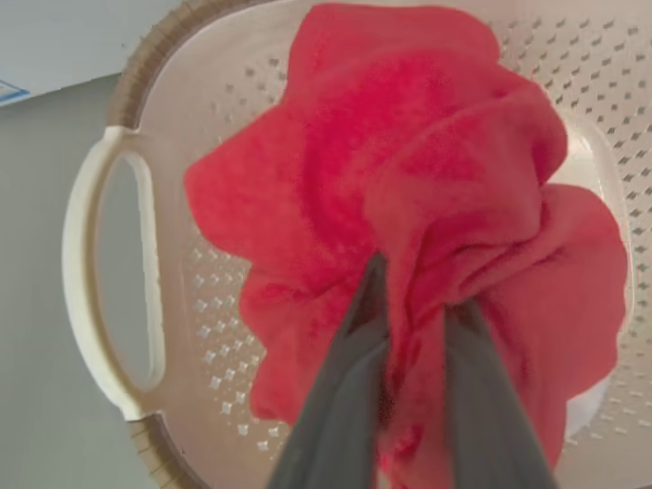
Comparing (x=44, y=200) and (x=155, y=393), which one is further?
(x=44, y=200)

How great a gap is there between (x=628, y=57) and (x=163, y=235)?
25.8 cm

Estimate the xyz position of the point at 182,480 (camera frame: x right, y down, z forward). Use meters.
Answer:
(-0.054, 0.090, 0.193)

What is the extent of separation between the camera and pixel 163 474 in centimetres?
19.0

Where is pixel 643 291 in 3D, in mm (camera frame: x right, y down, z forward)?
(226, 35, 299)

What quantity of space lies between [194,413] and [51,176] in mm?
281

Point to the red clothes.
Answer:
[426, 164]

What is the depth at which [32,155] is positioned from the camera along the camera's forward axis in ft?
1.357

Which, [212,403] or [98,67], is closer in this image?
[212,403]

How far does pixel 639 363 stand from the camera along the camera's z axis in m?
0.274

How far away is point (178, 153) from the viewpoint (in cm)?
22.7

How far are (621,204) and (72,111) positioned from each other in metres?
0.427

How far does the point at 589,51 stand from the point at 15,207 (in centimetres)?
43.2

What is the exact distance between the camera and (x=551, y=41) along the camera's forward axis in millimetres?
235

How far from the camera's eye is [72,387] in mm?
401

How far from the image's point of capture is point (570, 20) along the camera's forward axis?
220mm

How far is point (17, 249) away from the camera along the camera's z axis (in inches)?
16.18

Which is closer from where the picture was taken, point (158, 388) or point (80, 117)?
point (158, 388)
